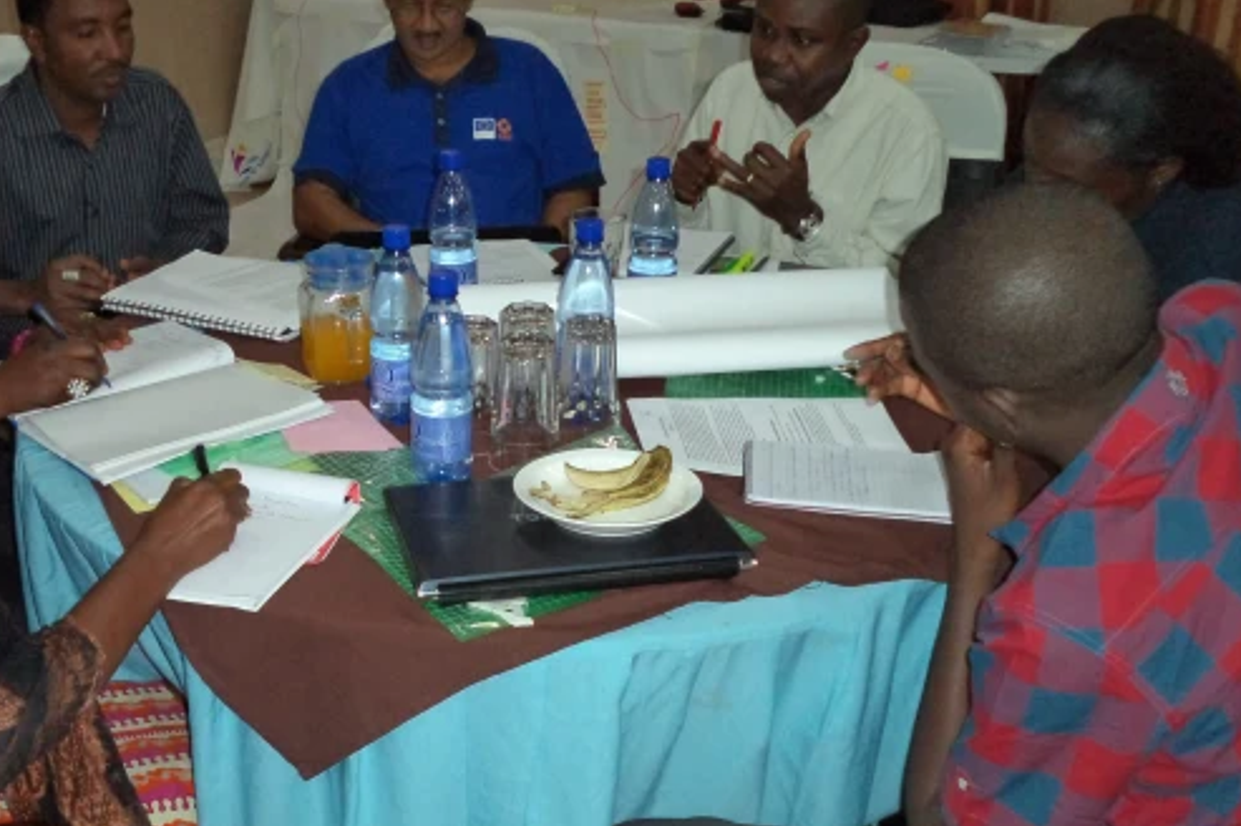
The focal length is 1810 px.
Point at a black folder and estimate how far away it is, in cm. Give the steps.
Location: (542, 547)
Opposite edges: (401, 537), (753, 560)
Apparent size = sqrt((753 - 401)^2 + (560 - 537)^2) = 353 px
Actual size: about 35.7 cm
Distance = focal length * actual size / apparent size = 1810 * 35.7 / 353 = 183.1 cm
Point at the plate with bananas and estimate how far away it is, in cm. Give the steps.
Location: (607, 489)
Opposite edges: (512, 489), (703, 492)
Apparent size = sqrt((703 - 512)^2 + (492 - 489)^2) = 191 px
Actual size: about 20.1 cm
Distance = focal length * actual size / apparent size = 1810 * 20.1 / 191 = 190.5 cm
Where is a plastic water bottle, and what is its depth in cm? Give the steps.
Location: (441, 386)
Opposite edges: (439, 268), (444, 479)
Apparent size = sqrt((444 - 439)^2 + (479 - 268)^2) = 211 px
Actual size: about 24.0 cm
Distance = focal length * actual size / apparent size = 1810 * 24.0 / 211 = 205.9 cm
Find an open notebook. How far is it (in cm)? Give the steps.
Location: (169, 419)
Opposite edges: (23, 431), (320, 396)
Apparent size = sqrt((320 - 23)^2 + (431 - 396)^2) = 299 px
Actual size: about 35.8 cm
Distance = focal length * actual size / apparent size = 1810 * 35.8 / 299 = 216.7 cm
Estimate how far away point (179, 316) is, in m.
2.521
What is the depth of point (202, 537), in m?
1.847
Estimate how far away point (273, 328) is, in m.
2.460
